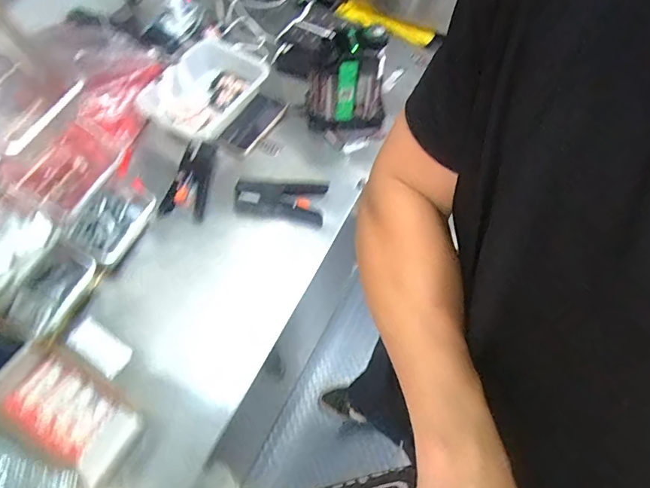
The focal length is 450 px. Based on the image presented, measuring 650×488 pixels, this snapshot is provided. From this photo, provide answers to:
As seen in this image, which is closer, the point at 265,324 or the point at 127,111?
the point at 265,324

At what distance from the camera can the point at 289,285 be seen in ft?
2.527

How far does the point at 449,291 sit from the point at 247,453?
3.645 feet

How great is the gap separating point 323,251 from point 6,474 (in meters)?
0.524

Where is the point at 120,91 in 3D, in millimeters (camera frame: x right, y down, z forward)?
(-400, -298, 861)

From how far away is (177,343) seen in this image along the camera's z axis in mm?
715

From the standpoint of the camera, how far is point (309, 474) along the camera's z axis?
1.303 m

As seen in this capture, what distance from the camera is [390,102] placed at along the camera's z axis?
1.021 meters

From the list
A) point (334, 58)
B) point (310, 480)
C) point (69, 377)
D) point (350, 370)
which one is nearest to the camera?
point (69, 377)

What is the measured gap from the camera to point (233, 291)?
773 mm

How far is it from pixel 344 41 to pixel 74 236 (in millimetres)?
574

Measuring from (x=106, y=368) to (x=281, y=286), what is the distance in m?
0.298

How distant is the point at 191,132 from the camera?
89.3 cm

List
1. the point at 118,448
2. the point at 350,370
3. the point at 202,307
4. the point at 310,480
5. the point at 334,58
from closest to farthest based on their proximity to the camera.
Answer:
1. the point at 118,448
2. the point at 202,307
3. the point at 334,58
4. the point at 310,480
5. the point at 350,370

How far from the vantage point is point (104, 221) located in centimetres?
74.8

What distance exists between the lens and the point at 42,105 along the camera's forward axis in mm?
610

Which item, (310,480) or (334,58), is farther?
(310,480)

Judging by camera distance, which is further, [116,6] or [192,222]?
[116,6]

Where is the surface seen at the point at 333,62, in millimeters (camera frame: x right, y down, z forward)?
(15, -335, 825)

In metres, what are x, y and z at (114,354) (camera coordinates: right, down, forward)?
(-0.322, 0.169, 0.672)

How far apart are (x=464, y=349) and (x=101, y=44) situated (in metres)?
0.883

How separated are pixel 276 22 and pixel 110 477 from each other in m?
1.033

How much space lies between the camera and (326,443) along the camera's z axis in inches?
53.39
